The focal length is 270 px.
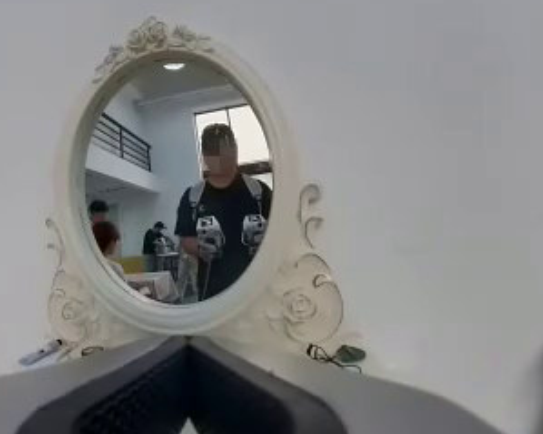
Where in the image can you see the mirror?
(186, 186)

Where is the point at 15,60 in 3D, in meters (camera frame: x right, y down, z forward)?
(-0.670, -0.444, 0.471)

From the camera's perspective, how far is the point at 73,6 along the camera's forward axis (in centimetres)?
49.1

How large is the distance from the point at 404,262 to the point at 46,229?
2.521ft

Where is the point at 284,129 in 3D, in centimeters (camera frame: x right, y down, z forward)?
(2.8, -16.4, 51.8)

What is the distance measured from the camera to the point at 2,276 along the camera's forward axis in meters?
0.477

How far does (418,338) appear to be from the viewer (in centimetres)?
53.2

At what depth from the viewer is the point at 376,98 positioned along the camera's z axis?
54.3 cm

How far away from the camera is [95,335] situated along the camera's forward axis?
495mm

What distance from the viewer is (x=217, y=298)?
51.2 centimetres

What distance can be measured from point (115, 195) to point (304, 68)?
0.485 metres

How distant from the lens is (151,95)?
21.07 inches

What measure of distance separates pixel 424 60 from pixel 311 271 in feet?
1.691

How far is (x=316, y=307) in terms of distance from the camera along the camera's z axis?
0.510 m

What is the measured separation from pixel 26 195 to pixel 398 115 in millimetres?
856
